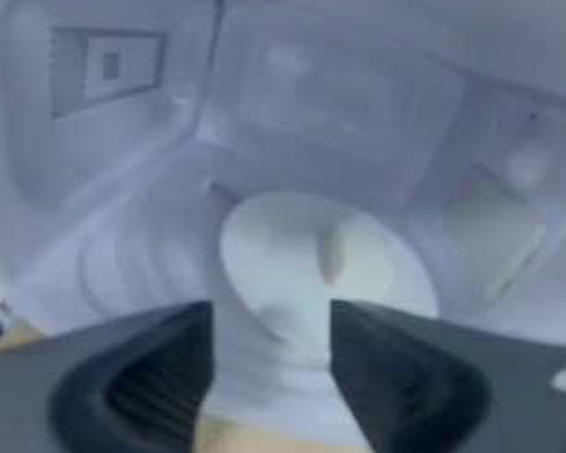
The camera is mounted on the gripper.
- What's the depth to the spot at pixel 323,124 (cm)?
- 29.2 cm or so.
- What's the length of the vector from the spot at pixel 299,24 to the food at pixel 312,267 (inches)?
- My estimate is 9.2 in.
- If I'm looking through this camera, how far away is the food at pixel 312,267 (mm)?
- 175 mm from the camera.
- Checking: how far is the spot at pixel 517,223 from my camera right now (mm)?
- The spot at pixel 517,223 sits about 164 mm away.
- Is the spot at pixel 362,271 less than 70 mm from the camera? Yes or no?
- no
